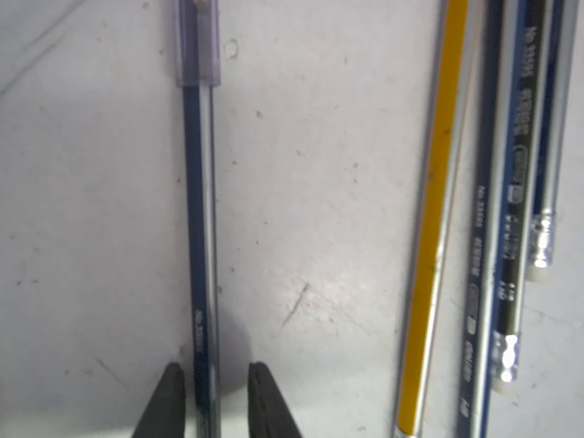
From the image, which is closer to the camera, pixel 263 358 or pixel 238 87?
pixel 238 87

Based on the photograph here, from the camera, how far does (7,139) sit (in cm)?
6.7

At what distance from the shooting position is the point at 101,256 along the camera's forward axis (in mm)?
81

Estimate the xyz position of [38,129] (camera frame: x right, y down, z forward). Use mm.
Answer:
(-60, -20, 68)

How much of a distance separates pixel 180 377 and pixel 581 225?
5.05 inches

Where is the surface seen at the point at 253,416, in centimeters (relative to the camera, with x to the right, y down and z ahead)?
(-1.1, 4.7, 8.9)

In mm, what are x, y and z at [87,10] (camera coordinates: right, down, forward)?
(-46, -45, 66)

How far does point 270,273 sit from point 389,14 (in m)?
0.07

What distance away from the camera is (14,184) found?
7.0cm

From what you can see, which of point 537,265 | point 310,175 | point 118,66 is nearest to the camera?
point 118,66

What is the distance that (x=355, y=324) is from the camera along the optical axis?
4.33 inches

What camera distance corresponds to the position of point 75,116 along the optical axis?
70mm

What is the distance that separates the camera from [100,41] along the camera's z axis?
0.07m

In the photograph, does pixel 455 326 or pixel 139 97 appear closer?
pixel 139 97

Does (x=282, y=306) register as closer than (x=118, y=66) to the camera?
No

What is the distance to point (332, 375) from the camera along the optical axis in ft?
0.37

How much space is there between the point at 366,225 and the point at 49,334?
0.09 m

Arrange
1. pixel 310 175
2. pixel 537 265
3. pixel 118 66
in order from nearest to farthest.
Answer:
pixel 118 66
pixel 310 175
pixel 537 265

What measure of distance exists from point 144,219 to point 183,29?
0.147 ft

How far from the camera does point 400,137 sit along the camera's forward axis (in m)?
0.10

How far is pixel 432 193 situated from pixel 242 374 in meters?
0.07

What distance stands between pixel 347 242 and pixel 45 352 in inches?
3.48

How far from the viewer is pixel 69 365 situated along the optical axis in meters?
0.09
